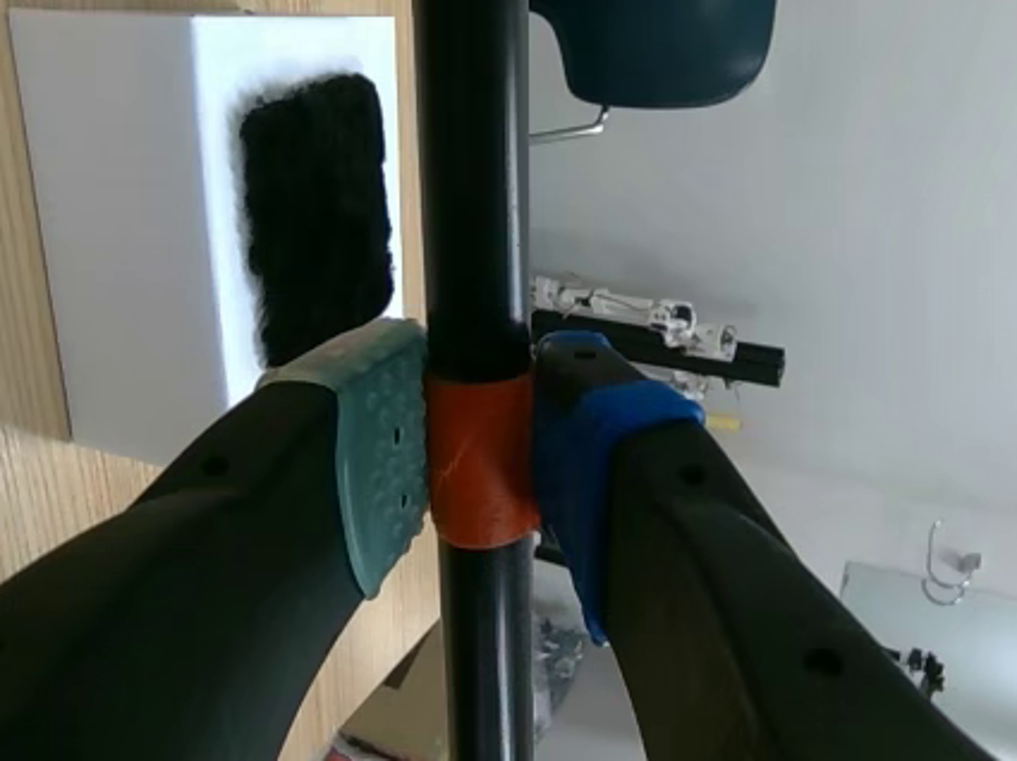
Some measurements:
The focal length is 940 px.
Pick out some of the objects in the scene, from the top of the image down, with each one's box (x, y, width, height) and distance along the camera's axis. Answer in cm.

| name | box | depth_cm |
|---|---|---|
| white box | [10, 10, 392, 454] | 28.6 |
| clear plastic bag | [534, 601, 55, 138] | 230.4 |

